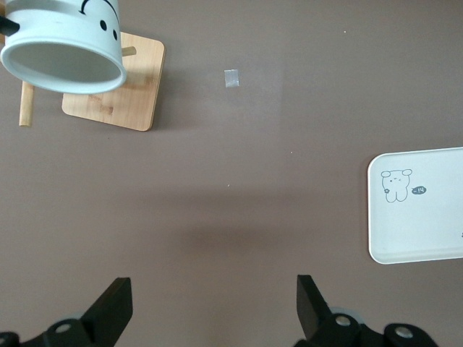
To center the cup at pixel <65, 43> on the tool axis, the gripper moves 11.9 centimetres to the left and 16.0 centimetres up.
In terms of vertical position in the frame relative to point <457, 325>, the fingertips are further up.
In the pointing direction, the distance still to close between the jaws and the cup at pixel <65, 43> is 6.4 centimetres.
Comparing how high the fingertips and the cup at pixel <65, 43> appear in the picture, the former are lower.
